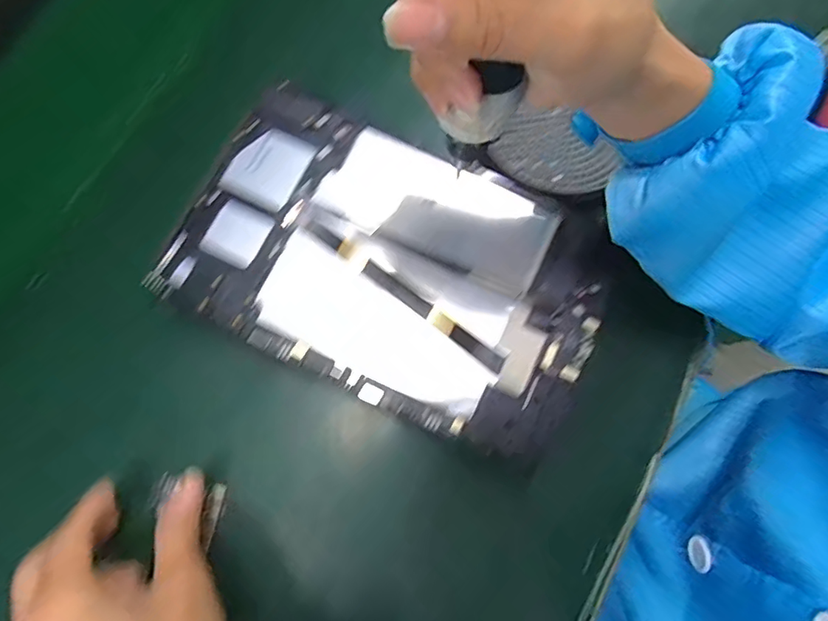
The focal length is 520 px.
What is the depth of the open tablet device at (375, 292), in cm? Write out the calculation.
Endpoints: (193, 199), (592, 354)
Physical span ≈ 25.2 cm
Span in pixels = sqrt((592 - 193)^2 + (354 - 199)^2) = 428 px
Depth = focal length * physical span / span in pixels = 520 * 25.2 / 428 = 30.6 cm
